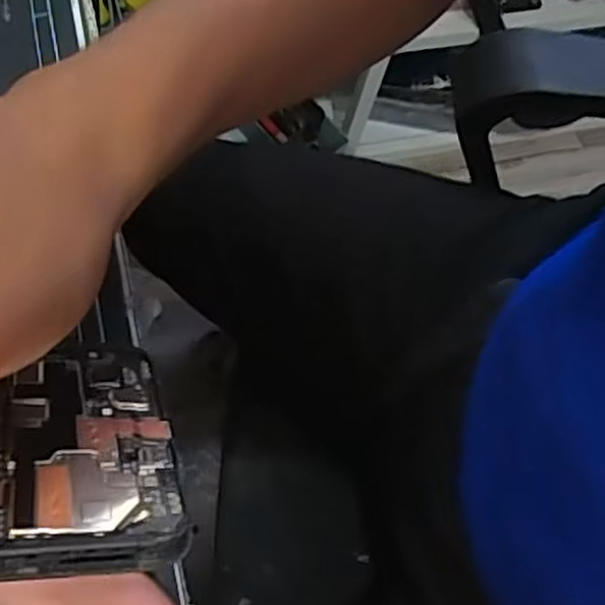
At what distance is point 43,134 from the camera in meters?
0.16

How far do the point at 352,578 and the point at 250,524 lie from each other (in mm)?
80

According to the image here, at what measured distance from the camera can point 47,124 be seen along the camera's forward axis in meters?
0.16

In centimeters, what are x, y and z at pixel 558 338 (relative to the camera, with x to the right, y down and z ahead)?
(11.1, 1.3, 34.6)

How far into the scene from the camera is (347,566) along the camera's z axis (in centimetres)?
55.7

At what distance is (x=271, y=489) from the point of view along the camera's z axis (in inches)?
22.64

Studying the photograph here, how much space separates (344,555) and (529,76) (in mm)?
359

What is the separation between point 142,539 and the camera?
0.16 m

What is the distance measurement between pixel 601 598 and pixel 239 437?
31.2cm

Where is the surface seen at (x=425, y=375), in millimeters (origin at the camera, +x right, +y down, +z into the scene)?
(72, 41, 465)

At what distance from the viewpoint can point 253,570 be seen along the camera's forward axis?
1.824 ft

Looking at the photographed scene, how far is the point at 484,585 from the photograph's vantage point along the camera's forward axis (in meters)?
0.43

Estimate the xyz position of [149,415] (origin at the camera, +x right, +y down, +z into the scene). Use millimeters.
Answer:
(-41, 29, 195)

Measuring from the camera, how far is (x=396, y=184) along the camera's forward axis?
57.1 cm

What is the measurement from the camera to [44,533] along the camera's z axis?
0.15 m
